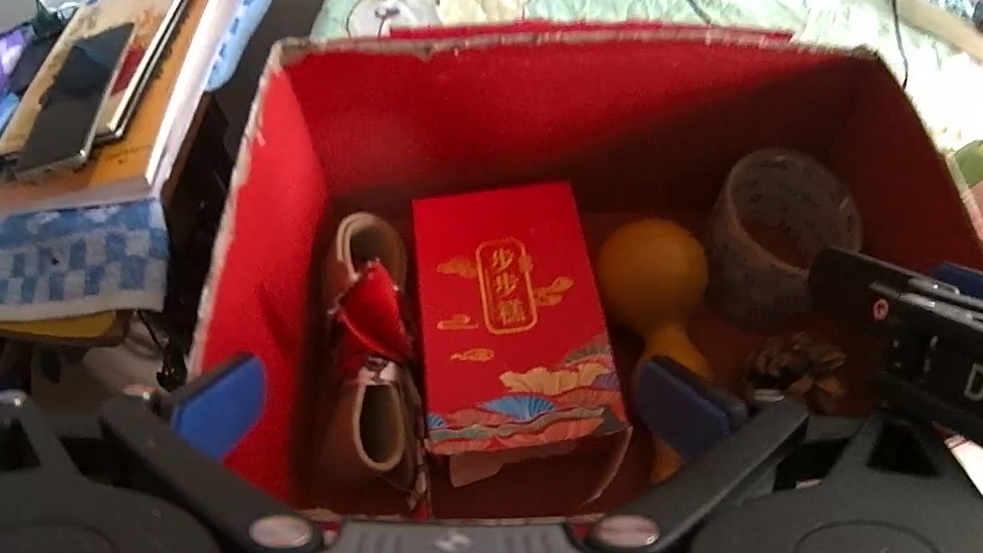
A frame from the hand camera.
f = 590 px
Q: How much jaw opening does the red carton at (519, 363) require? Reply in plain English.
A: The red carton at (519, 363) measures 81 mm across.
Q: Tell me the distance from the camera to the red carton at (519, 363). Reply in plain English.
A: The camera is separated from the red carton at (519, 363) by 247 mm.
